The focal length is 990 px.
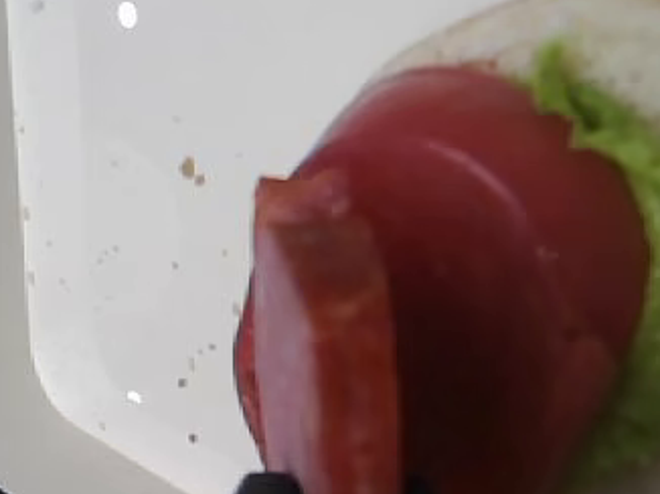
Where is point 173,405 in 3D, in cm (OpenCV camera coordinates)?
(-3.7, 3.8, 23.4)

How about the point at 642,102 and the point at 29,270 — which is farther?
the point at 29,270

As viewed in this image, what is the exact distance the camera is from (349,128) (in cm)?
14.3

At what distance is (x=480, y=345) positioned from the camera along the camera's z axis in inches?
5.07

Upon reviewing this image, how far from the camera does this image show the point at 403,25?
0.536ft

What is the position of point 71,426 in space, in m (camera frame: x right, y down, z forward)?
(-0.070, 0.049, 0.267)

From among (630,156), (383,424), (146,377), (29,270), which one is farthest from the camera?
(29,270)

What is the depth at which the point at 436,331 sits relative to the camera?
0.436 ft

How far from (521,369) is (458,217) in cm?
2.1

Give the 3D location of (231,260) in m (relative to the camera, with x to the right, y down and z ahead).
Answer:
(-0.021, 0.003, 0.207)

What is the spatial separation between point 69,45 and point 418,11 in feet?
0.332

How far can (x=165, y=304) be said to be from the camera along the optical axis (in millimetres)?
227

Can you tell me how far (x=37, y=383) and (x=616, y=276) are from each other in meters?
0.195

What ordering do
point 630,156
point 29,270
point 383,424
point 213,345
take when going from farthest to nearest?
1. point 29,270
2. point 213,345
3. point 630,156
4. point 383,424

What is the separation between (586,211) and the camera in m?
0.121

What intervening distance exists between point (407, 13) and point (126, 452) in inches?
5.67

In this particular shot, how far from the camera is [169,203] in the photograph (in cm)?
21.8

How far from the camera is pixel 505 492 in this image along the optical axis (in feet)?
0.431

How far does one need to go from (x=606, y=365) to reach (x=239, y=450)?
0.385ft

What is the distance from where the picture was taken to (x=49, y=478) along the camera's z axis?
0.251 meters

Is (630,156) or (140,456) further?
(140,456)

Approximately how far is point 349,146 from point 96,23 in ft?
0.340

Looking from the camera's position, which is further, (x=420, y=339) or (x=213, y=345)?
(x=213, y=345)
